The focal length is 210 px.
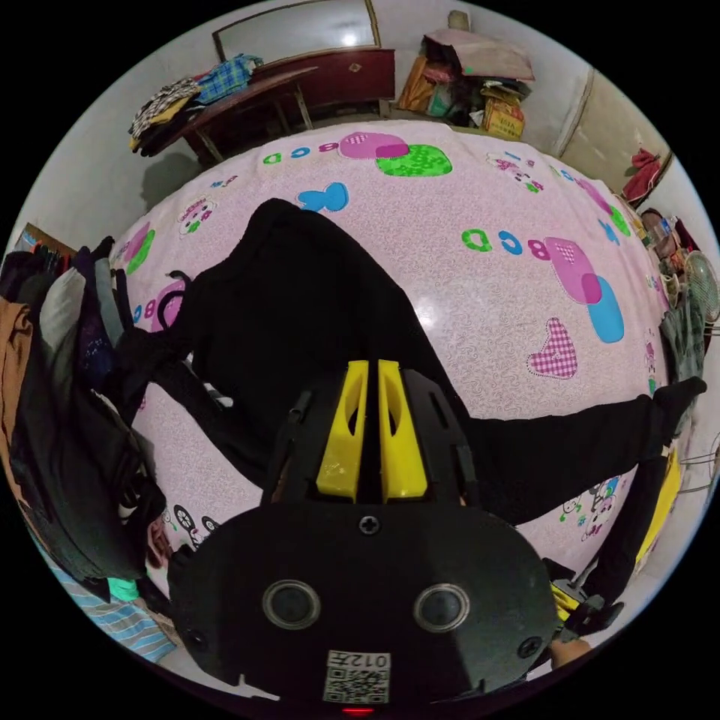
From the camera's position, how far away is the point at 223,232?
9.34 inches

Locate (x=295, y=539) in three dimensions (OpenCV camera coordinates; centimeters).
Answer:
(-1.8, 4.5, 4.2)

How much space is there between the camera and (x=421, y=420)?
0.274 feet

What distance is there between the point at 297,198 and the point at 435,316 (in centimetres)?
24.6

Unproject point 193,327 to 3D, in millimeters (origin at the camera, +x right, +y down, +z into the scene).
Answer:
(-215, -49, 216)

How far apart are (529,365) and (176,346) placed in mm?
425

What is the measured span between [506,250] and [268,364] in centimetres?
30.3

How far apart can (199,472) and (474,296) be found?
37.7 cm

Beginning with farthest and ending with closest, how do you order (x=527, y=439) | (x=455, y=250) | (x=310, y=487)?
(x=455, y=250), (x=527, y=439), (x=310, y=487)

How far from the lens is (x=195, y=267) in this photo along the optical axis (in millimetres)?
234

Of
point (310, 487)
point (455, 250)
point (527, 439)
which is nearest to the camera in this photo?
point (310, 487)

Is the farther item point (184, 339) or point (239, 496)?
point (184, 339)

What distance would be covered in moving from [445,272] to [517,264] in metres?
0.102

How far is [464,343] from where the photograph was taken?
0.188m

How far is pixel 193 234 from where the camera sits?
24.7cm

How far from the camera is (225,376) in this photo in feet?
0.684

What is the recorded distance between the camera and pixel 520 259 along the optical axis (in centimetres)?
19.4

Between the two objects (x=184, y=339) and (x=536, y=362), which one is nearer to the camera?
(x=536, y=362)

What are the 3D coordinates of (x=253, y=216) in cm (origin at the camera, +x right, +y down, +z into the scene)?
(-15.2, -20.9, 22.9)

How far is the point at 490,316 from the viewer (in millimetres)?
190

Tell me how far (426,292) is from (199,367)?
27.4 cm

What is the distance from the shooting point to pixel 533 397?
0.175 metres

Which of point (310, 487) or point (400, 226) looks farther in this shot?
point (400, 226)
